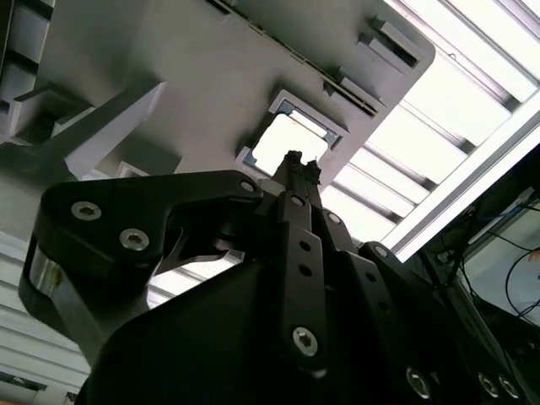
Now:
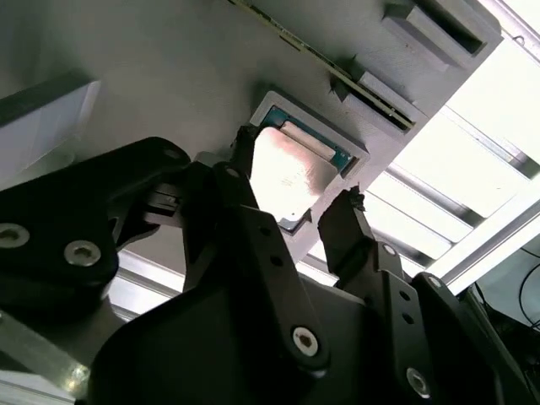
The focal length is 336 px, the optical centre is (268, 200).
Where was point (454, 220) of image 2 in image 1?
[415, 186]
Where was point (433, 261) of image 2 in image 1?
[402, 219]
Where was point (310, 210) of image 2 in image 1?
hidden
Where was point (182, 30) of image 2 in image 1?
[224, 49]
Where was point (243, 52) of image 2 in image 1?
[264, 64]
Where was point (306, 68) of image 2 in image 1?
[307, 75]
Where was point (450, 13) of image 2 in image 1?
[396, 42]
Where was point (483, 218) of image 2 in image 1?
[437, 185]
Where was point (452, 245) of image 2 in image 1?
[415, 206]
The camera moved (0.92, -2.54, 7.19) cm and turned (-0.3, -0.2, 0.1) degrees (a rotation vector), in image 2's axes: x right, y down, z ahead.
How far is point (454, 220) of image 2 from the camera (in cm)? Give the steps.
In image 1: (415, 186)
Lens distortion: small
Corrected for the turn = (415, 186) rotated by (0.3, 0.2, -0.1) degrees = (416, 184)
Shift in x = 416 - 454 = -38 px
Pixels from centre = 416 - 268 = 148 px
Depth = (focal length × move right - pixels from centre × move ahead) / shift = (336 × 0.92 - 148 × 7.19) / (-38) = (309.12 - 1064.12) / (-38) = -755 / (-38) = 19.9 cm
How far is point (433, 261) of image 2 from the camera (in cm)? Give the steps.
In image 1: (402, 219)
Lens distortion: small
Corrected for the turn = (402, 219) rotated by (0.3, 0.2, -0.1) degrees = (403, 217)
Shift in y = 217 - 261 = -44 px
Pixels from centre = 217 - 200 = 17 px
Depth = (focal length × move down - pixels from centre × move ahead) / shift = (336 × (-2.54) - 17 × 7.19) / (-44) = (-853.44 - 122.23) / (-44) = -975.67 / (-44) = 22.2 cm
